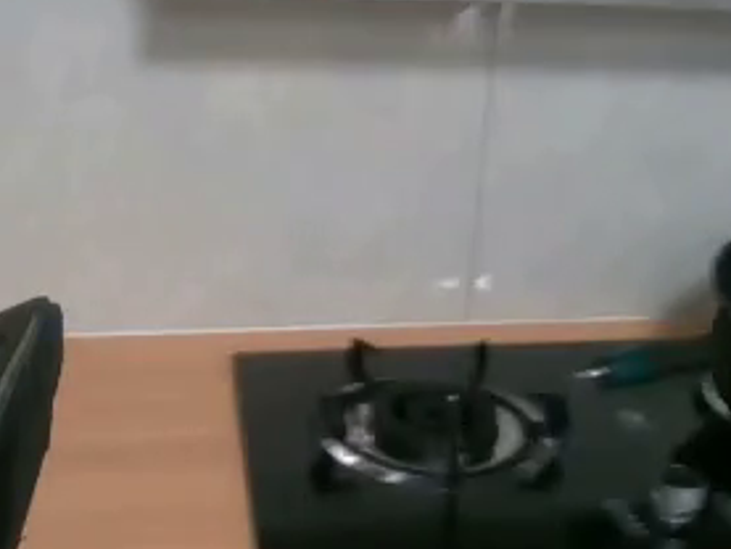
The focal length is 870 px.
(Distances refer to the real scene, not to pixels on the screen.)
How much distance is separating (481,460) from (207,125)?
17.90 inches

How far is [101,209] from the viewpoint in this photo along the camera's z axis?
36.76 inches

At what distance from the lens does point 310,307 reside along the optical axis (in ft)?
3.39

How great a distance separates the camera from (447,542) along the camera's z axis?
65.7cm

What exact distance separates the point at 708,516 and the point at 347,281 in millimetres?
490

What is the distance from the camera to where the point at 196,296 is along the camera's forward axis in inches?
39.19

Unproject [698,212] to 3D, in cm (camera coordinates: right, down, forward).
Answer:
(41.2, -7.5, 110.2)

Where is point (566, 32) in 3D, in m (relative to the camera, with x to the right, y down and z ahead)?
(0.216, -0.261, 0.974)

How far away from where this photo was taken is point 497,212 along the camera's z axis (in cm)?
104.4

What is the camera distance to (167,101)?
910 mm

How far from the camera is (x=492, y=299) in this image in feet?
3.56

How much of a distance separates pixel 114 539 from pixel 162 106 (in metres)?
0.47

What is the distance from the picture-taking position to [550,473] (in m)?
0.76

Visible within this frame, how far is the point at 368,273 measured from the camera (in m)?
1.03

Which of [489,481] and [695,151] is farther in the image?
[695,151]

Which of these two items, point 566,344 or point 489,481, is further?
point 566,344

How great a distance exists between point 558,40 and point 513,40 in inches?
1.99

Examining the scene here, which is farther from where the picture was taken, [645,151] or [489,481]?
[645,151]

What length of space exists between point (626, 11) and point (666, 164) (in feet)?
0.65

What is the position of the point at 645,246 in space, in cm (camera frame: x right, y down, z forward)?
(34.9, -3.3, 110.7)

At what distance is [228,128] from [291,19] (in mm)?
129
